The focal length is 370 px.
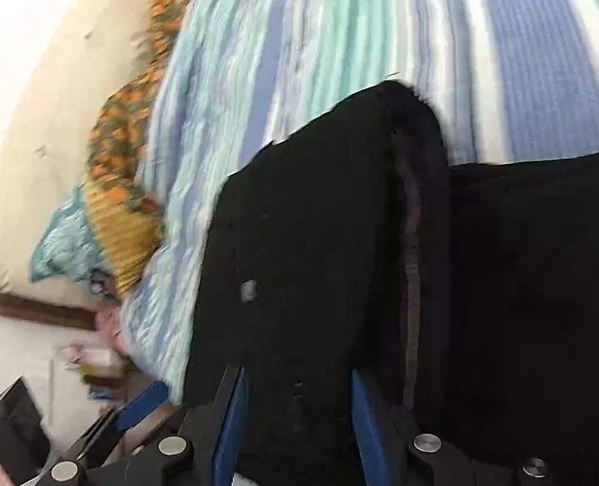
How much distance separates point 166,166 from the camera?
710 millimetres

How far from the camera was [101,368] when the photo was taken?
984mm

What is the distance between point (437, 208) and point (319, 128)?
74 mm

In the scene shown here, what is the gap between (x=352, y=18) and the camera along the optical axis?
24.8cm

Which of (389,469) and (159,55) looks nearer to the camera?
(389,469)

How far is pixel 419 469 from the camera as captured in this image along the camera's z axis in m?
0.066

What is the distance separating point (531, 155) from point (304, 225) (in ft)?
0.335

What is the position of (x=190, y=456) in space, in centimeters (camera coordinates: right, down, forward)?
(-2.4, 4.6, 6.8)

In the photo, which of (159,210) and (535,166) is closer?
(535,166)

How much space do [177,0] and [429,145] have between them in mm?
1059

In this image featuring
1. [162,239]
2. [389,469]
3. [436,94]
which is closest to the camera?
[389,469]

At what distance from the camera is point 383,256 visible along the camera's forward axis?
0.128 metres

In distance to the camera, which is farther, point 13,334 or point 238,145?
point 13,334

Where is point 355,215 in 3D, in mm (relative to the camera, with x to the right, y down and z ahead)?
(21, -11, 139)

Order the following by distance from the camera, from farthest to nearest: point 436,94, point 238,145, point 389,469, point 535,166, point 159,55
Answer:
point 159,55 → point 238,145 → point 436,94 → point 535,166 → point 389,469

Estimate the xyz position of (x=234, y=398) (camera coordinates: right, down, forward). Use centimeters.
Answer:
(-1.8, 4.3, 9.4)

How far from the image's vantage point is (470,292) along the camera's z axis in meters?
0.126

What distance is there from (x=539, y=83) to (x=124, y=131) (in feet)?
2.817

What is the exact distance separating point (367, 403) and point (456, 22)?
185 millimetres

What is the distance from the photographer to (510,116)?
12.4 cm

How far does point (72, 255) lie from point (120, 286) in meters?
0.193

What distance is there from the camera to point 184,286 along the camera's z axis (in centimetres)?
45.8

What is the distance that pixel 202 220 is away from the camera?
447 mm
